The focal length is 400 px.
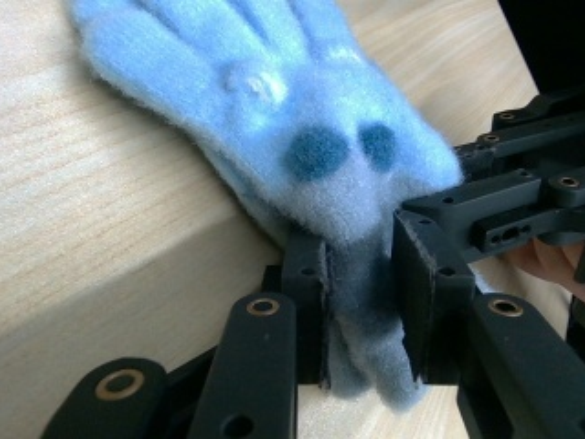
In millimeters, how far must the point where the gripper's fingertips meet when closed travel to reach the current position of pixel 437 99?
134

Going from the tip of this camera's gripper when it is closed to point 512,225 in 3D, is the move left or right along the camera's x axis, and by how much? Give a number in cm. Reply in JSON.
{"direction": "right", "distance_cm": 3.5}

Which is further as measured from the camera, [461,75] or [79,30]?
[461,75]

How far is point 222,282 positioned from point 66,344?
3.5 cm

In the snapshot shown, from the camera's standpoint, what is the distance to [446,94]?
21.8 centimetres

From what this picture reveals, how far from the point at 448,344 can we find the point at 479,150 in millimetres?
87

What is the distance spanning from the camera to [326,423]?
0.10m

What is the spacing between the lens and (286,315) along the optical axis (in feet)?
0.22

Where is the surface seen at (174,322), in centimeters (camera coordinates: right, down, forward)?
(-2.6, 2.3, 9.2)

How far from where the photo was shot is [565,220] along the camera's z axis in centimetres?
11.1

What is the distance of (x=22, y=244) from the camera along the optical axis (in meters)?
0.08

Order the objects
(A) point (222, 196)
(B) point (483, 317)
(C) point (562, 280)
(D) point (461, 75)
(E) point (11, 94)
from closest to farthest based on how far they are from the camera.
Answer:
(B) point (483, 317) → (E) point (11, 94) → (A) point (222, 196) → (C) point (562, 280) → (D) point (461, 75)

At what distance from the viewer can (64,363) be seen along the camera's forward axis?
3.05 inches

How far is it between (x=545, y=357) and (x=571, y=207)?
0.254 ft

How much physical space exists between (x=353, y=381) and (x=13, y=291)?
0.07 metres

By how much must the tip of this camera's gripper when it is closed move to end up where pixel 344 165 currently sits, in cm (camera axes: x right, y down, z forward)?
(-0.6, -2.1, -1.2)

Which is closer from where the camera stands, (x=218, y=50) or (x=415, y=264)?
(x=415, y=264)

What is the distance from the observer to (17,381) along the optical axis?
0.07 meters

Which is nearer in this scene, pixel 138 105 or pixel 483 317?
pixel 483 317

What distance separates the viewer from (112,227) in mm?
89

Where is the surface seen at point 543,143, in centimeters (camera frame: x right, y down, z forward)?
(9.3, -2.8, 13.9)

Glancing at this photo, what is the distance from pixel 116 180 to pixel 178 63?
0.03m

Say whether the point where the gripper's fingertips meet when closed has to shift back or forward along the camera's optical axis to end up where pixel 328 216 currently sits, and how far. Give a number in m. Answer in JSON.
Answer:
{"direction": "back", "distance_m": 0.023}

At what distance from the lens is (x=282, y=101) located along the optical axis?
4.00 inches

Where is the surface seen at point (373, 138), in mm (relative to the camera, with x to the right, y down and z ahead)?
(22, -22, 106)

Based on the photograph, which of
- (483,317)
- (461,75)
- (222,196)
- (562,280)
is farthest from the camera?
(461,75)

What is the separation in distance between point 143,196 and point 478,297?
0.246 ft
